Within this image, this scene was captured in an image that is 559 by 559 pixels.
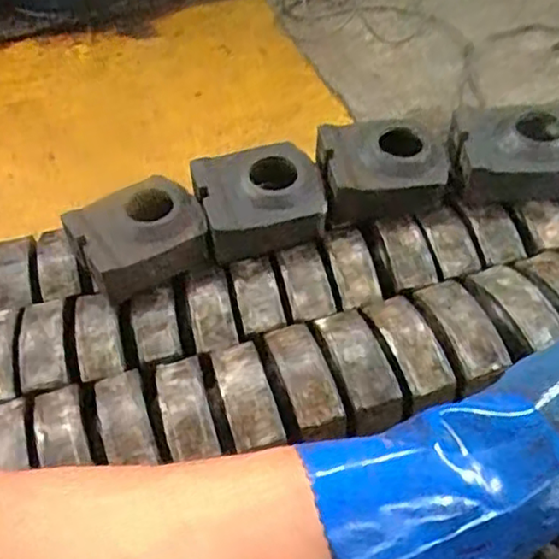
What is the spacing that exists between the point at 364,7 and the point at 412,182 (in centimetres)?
102.2

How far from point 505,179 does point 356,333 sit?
34.7cm

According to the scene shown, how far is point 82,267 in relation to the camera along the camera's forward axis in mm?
1011

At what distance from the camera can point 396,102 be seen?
1.621 meters

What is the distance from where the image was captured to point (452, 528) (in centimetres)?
30.4

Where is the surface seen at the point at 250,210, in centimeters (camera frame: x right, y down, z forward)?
(-4.3, -10.3, 99.1)

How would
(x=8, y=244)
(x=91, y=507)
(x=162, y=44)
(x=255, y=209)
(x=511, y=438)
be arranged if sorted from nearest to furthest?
(x=91, y=507)
(x=511, y=438)
(x=255, y=209)
(x=8, y=244)
(x=162, y=44)

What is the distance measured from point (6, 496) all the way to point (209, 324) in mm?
655

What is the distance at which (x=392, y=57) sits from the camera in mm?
1731

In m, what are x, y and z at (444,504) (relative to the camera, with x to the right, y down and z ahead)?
(0.076, 0.103, 0.304)

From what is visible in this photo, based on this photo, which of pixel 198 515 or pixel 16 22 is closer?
pixel 198 515

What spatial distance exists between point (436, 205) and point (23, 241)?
68.9 cm

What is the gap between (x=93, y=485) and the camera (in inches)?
11.52

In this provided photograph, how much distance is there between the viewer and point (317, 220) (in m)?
1.013

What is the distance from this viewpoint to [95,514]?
28.1 cm

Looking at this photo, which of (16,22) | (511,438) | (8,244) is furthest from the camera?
(16,22)

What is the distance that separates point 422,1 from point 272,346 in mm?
1459

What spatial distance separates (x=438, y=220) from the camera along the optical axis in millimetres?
1030

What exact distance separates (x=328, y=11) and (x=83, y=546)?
6.016ft

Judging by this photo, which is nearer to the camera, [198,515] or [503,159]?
[198,515]

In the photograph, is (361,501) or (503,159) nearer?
(361,501)

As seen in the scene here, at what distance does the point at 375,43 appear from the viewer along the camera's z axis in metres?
1.743

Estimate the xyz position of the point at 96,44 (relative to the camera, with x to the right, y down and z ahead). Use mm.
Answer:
(-535, -685, 1917)
